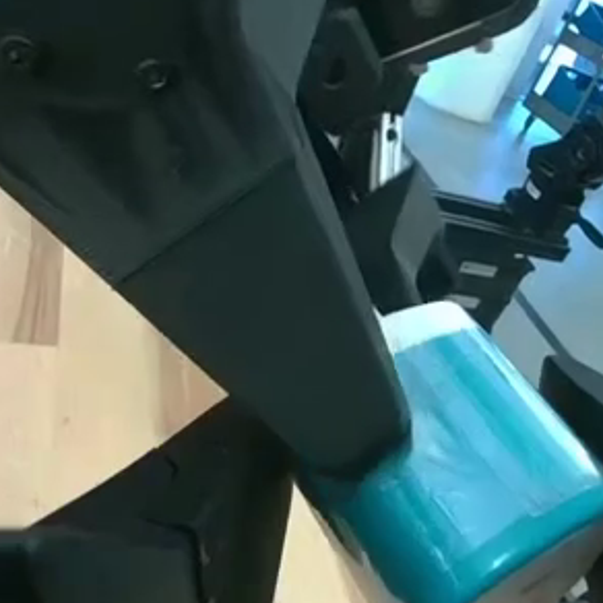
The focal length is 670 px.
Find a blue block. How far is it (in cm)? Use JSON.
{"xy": [473, 527], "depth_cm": 6.9}
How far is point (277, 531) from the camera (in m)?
0.089
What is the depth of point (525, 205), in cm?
72.2
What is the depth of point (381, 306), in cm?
12.9
